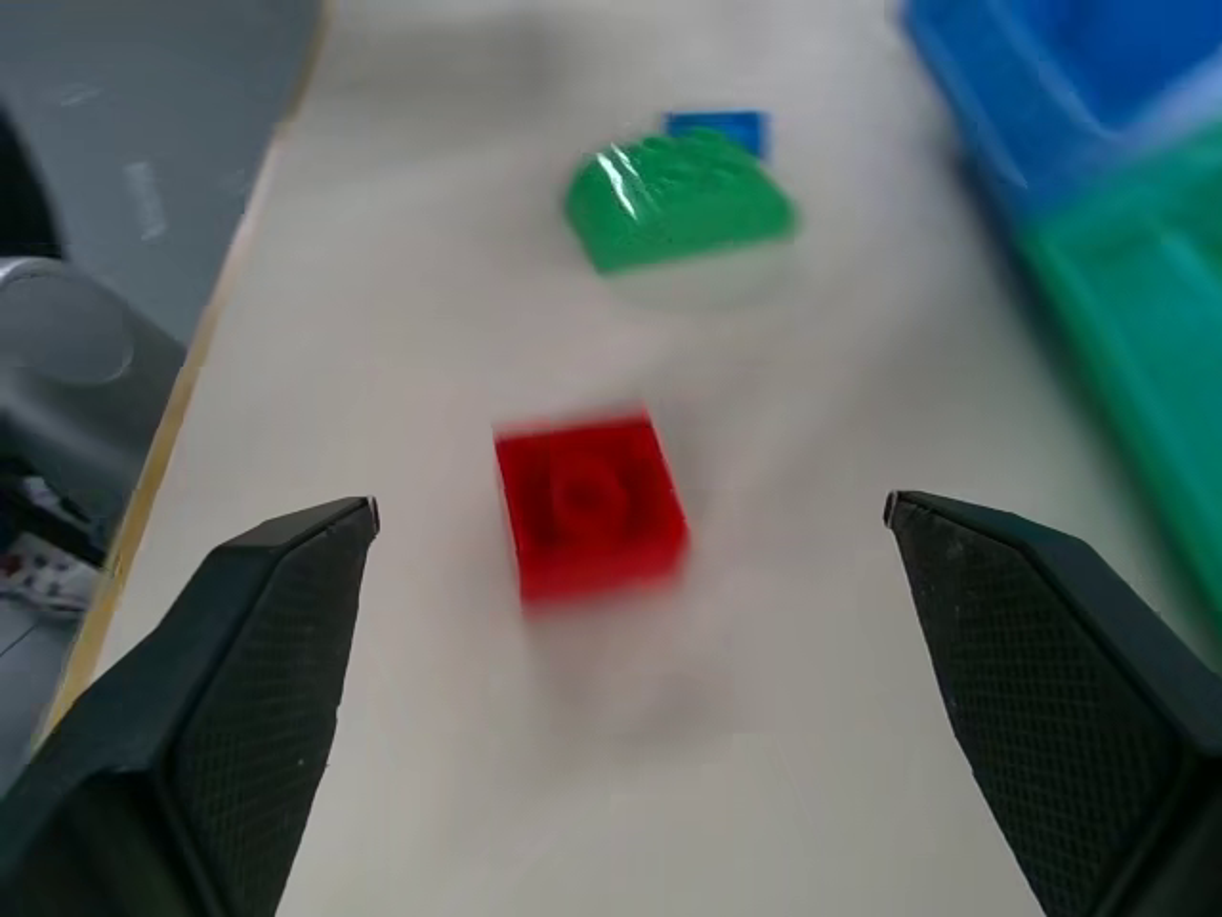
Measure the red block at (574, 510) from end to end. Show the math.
Actual size ≈ 3.2 cm
Edge pixels: (510, 521), (674, 493)
Size in the image = √((674 - 510)² + (521 - 493)²) = 166 px
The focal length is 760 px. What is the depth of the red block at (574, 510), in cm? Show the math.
Distance = focal length × actual size / size in the image = 760 × 3.2 / 166 = 14.7 cm
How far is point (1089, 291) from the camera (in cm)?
17.3
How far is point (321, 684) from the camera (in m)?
0.081
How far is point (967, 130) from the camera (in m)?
0.213
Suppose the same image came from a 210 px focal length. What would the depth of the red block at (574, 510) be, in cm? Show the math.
Distance = focal length × actual size / size in the image = 210 × 3.2 / 166 = 4.0 cm
